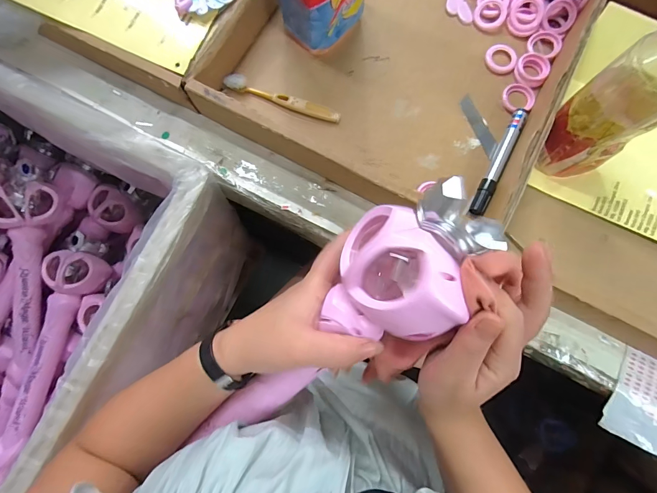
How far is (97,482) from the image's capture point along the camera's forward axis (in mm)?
272

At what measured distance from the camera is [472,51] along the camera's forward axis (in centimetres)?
42.4

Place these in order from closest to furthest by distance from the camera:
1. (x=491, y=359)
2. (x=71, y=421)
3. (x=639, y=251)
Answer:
1. (x=491, y=359)
2. (x=71, y=421)
3. (x=639, y=251)

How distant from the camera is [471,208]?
1.229 feet

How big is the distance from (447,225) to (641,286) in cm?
30.6

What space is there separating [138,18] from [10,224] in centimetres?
40.8

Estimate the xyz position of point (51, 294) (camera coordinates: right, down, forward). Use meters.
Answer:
(-0.466, 0.080, 0.583)

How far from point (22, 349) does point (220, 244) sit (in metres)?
0.386

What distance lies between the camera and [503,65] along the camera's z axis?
0.416 metres

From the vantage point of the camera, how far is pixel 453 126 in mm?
403

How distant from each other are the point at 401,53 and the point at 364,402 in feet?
1.335

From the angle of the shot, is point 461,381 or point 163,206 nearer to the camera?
point 461,381

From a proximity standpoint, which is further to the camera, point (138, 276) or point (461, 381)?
point (138, 276)

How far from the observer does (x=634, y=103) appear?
342 millimetres

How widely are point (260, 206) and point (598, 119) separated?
333 mm

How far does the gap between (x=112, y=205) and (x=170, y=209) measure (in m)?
0.383

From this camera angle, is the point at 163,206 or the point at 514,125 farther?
the point at 514,125

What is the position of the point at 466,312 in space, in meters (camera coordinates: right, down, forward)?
(0.084, 0.040, 0.211)

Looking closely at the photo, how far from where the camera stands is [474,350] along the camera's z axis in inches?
8.53

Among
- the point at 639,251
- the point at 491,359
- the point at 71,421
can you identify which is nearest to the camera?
the point at 491,359

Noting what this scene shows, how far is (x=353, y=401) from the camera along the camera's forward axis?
36.7 centimetres

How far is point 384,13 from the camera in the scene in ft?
1.415

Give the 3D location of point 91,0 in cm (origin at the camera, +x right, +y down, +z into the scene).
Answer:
(-24.8, -25.7, 36.3)
